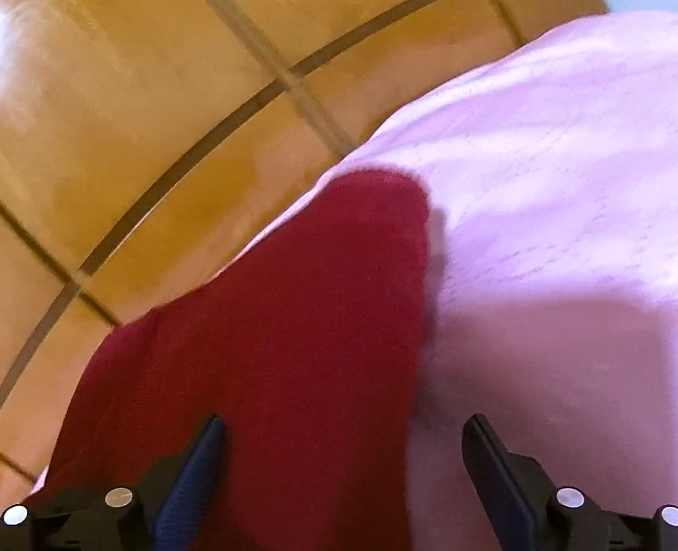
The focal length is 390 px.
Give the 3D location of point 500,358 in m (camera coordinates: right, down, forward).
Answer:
(0.065, 0.032, 0.145)

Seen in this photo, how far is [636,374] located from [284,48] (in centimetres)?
49.2

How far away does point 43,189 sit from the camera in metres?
0.38

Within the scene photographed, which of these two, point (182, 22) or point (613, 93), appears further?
point (182, 22)

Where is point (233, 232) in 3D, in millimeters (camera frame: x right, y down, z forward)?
(-136, -58, 494)

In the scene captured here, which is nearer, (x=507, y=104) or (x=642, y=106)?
(x=642, y=106)

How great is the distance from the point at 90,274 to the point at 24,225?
0.12 meters

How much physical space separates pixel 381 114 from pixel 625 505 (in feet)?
1.70

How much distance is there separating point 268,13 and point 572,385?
503 mm

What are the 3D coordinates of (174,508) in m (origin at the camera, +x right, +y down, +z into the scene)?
(-0.039, 0.053, 0.073)

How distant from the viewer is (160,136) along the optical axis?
42.3 centimetres

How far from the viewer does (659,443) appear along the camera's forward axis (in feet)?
0.27

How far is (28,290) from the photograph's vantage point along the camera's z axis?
16.06 inches

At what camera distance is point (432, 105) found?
0.44 m

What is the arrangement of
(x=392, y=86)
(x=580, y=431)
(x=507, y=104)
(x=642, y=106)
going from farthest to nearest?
(x=392, y=86)
(x=507, y=104)
(x=642, y=106)
(x=580, y=431)

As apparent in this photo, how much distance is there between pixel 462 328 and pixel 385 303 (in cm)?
3.9

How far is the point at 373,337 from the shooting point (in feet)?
0.49

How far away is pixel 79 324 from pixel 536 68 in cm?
65.5

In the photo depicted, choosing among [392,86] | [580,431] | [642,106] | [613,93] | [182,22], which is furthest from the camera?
[392,86]

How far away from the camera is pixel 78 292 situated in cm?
43.8

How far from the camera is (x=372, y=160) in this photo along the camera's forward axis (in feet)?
1.34

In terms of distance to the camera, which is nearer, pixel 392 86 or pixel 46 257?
pixel 46 257

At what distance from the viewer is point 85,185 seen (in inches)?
15.92
